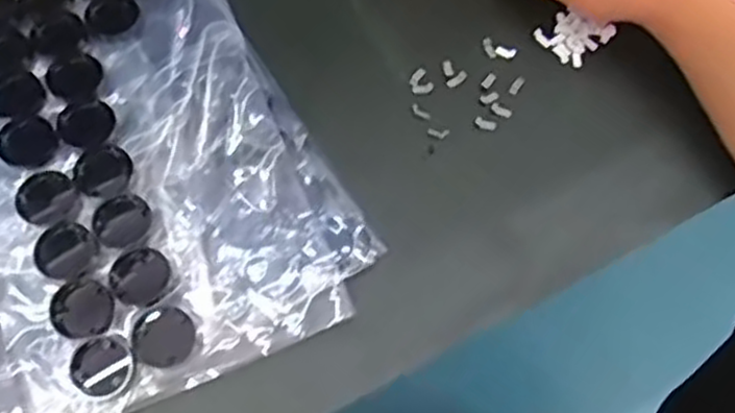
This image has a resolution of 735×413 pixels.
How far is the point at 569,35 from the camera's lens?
1.582 feet

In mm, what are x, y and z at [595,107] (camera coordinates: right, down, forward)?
(135, -58, 459)

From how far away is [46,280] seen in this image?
1.337 feet

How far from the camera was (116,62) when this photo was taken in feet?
1.502

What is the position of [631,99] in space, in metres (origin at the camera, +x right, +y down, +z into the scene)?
(0.156, -0.063, 0.458)

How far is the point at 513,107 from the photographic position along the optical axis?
464mm

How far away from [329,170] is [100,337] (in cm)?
14.9

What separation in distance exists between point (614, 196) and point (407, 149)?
4.82 inches

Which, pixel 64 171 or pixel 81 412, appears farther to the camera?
pixel 64 171

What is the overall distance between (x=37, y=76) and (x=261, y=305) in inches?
7.05

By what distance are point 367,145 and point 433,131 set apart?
4.0 cm

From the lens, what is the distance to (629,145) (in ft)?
1.480

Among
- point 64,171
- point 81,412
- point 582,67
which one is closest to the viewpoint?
point 81,412

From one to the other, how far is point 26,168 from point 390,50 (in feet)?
0.708

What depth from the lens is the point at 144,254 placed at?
1.343ft

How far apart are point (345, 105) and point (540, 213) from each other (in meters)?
0.131

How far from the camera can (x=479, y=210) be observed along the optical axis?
0.444 meters

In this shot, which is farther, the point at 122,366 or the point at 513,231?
the point at 513,231

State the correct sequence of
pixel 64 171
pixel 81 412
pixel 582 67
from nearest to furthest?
pixel 81 412 → pixel 64 171 → pixel 582 67

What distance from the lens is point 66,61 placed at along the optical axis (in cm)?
45.0

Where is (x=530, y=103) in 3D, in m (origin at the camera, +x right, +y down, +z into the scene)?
(0.097, -0.061, 0.463)

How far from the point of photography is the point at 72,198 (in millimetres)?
420
